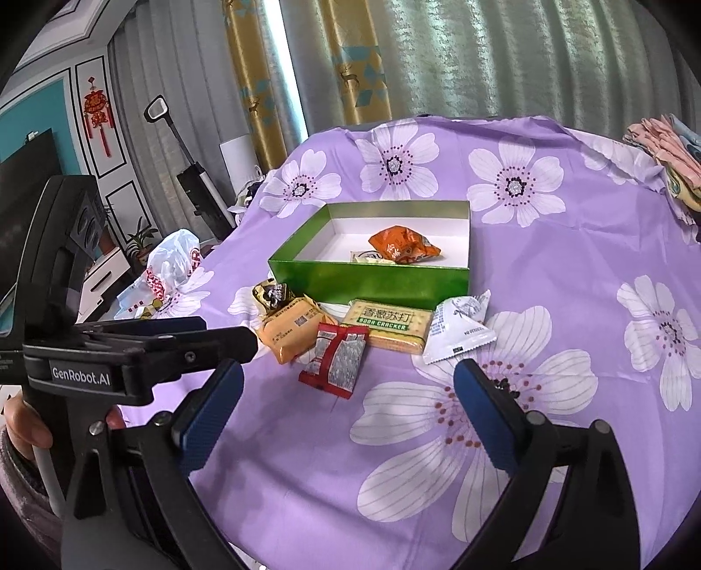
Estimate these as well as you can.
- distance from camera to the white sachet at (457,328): 24.3 cm
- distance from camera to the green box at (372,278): 31.6 cm
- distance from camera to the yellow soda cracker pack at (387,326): 29.6 cm
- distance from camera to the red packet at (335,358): 26.8 cm
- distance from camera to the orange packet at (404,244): 37.5 cm
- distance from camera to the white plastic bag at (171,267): 75.9 cm
